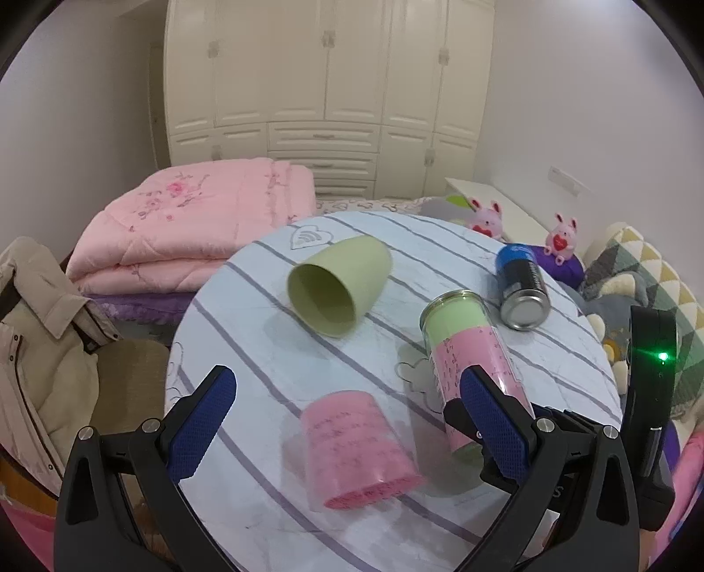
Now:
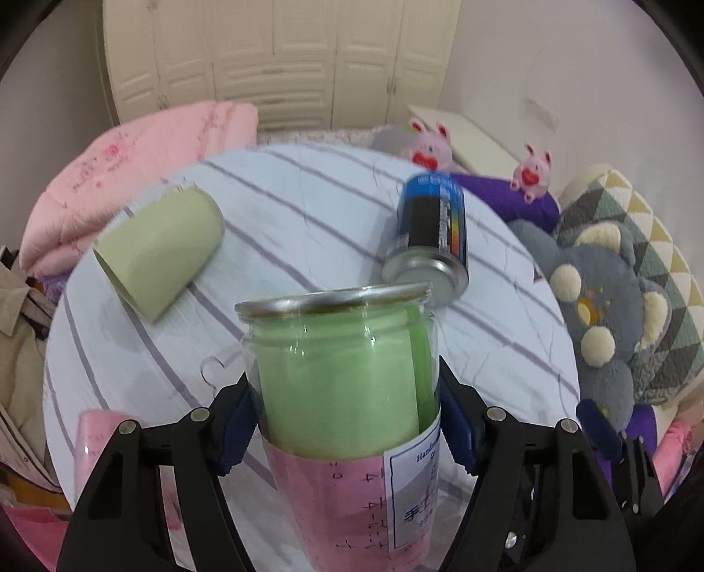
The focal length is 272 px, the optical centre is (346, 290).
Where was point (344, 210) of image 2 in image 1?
[458, 268]
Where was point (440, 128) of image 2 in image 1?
[494, 205]
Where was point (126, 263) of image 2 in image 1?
[350, 280]
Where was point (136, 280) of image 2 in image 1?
[357, 294]
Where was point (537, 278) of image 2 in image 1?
[580, 315]
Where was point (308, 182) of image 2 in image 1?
[425, 245]
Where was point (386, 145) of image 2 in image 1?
[432, 216]
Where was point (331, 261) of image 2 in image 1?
hidden
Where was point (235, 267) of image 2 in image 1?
[398, 301]
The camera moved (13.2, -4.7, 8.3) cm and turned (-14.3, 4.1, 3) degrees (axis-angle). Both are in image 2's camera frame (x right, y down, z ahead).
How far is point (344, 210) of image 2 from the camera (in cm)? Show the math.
Same point in image 1: (458, 268)
Lens distortion: too large to triangulate
Estimated depth ≈ 27.3 cm
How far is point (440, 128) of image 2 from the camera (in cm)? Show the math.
Same point in image 1: (494, 205)
Lens distortion: too large to triangulate
Estimated depth ≈ 47.9 cm
